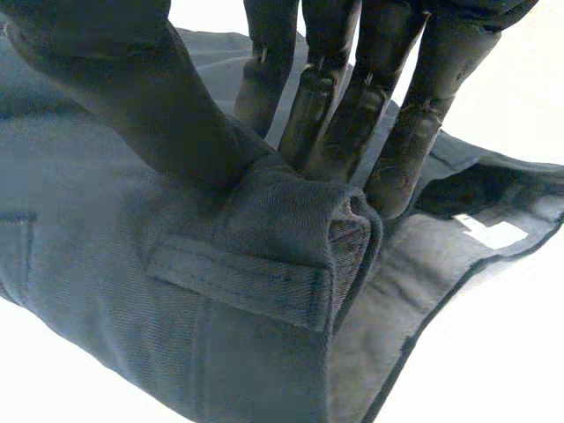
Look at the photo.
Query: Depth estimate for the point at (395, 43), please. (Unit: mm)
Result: ~111 millimeters.
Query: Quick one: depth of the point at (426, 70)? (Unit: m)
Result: ~0.108 meters.
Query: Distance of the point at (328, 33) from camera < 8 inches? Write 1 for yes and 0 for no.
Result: 1
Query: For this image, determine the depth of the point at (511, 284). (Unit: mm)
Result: ~200 millimeters.
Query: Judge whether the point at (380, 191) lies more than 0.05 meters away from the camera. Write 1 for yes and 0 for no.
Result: 1
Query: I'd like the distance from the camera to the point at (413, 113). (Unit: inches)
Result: ~4.5 inches.
